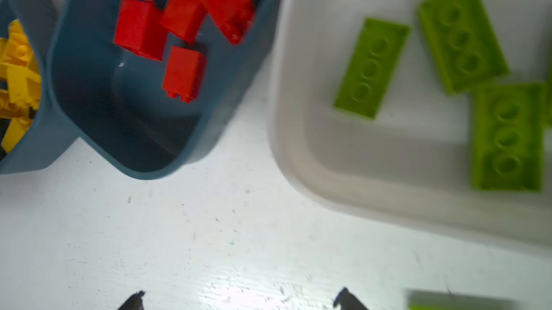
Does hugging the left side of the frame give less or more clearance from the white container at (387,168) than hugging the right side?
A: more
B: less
A
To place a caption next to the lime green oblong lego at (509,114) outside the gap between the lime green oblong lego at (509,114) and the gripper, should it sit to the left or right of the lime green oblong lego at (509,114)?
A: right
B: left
A
